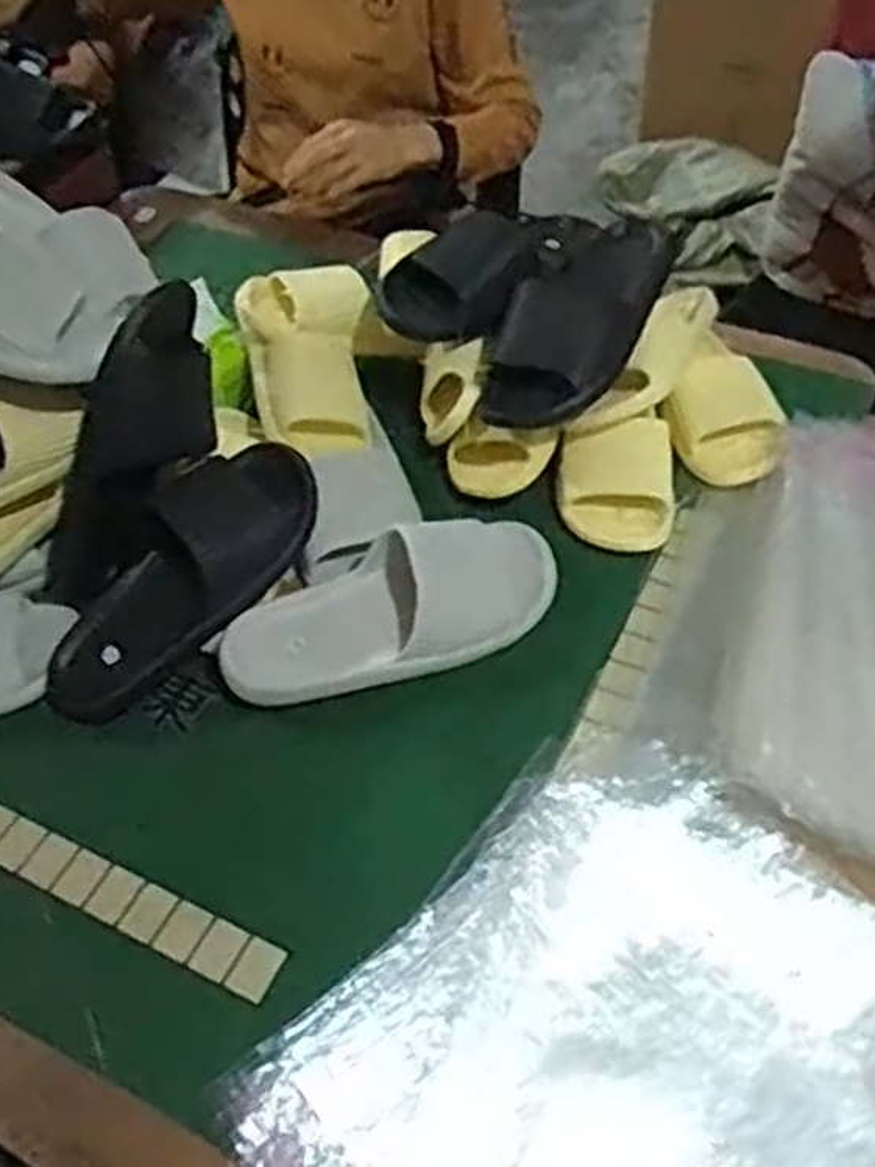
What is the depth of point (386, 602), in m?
0.869
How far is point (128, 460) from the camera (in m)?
0.904
